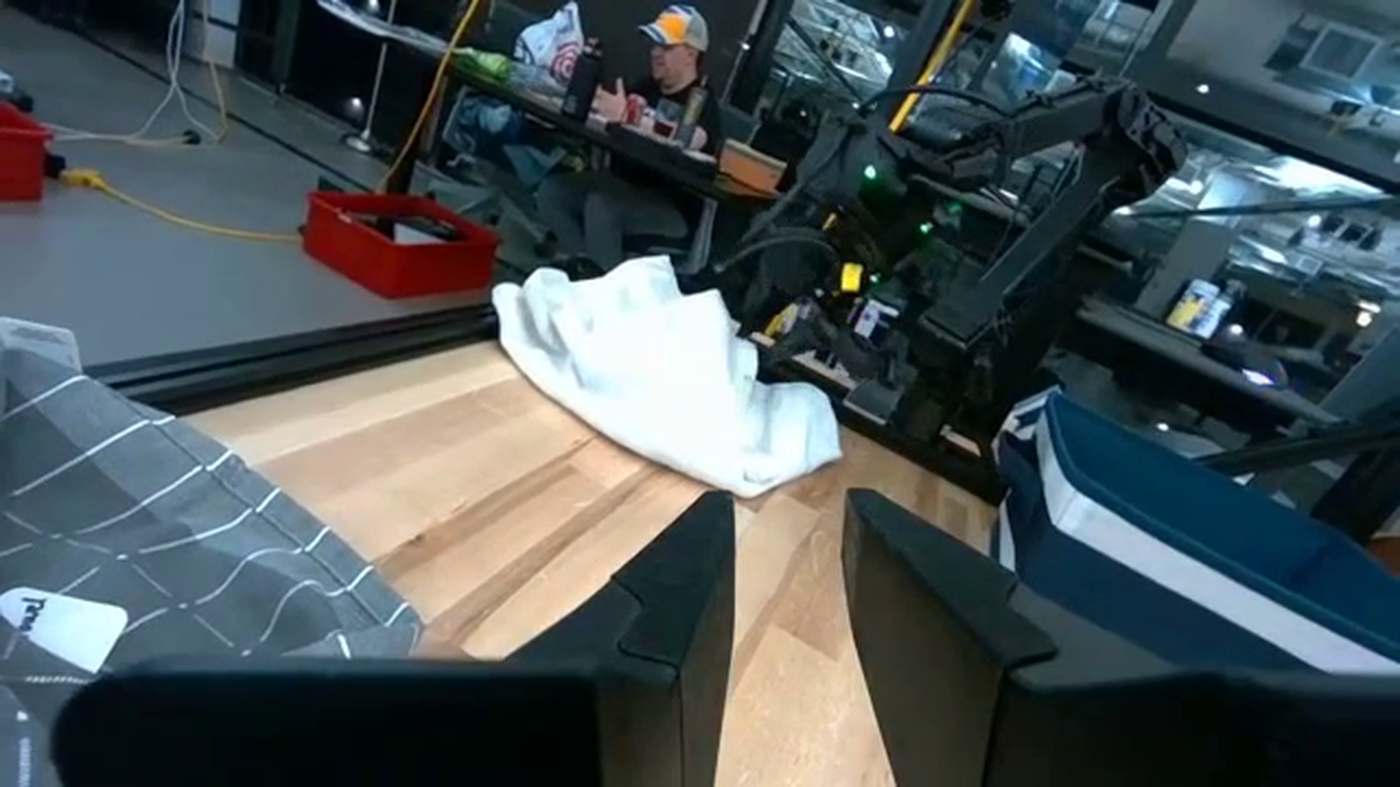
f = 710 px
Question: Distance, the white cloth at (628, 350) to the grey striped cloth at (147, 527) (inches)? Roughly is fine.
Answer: Around 14 inches.

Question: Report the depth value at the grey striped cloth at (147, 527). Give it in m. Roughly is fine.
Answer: Around 0.30 metres.

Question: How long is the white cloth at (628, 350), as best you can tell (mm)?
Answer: Around 302 millimetres.

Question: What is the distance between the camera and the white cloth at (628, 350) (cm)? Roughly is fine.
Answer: Around 58 centimetres.

